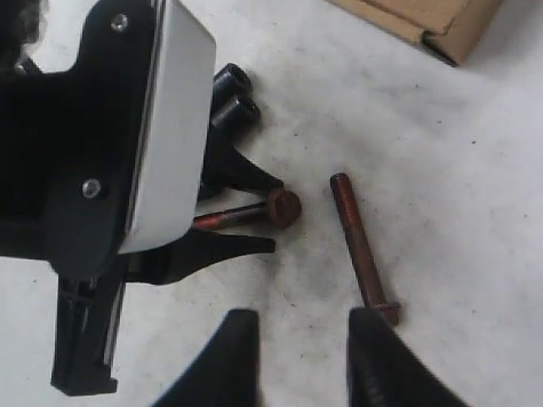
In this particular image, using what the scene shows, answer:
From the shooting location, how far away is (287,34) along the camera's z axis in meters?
0.301

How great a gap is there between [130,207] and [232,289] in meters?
0.171

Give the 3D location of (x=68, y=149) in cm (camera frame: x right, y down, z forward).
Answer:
(-5.3, -1.4, 15.1)

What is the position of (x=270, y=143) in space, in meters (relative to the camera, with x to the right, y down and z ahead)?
(-0.001, -0.032, 0.300)

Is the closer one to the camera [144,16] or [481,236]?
[144,16]

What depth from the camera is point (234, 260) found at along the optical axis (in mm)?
306

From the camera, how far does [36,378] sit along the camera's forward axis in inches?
15.41

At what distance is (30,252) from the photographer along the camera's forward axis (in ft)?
0.586

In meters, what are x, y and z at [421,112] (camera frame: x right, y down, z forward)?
(0.068, -0.042, 0.253)

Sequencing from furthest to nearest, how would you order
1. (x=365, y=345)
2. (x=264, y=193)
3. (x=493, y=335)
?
(x=264, y=193) → (x=493, y=335) → (x=365, y=345)

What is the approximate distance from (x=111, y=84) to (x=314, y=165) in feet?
0.497

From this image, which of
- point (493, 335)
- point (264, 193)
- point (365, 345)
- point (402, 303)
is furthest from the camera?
point (264, 193)

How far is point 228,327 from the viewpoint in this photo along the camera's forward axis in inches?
4.18

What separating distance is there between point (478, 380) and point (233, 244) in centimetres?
11.8

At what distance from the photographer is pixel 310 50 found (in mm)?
291

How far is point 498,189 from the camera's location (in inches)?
9.06

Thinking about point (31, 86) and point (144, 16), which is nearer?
point (144, 16)

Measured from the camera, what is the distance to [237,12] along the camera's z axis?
0.322m

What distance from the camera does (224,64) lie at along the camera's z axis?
0.324 metres

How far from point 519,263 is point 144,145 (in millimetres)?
160

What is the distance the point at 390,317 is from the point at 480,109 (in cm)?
9.8

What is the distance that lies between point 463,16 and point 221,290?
184 millimetres

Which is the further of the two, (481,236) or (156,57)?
(481,236)
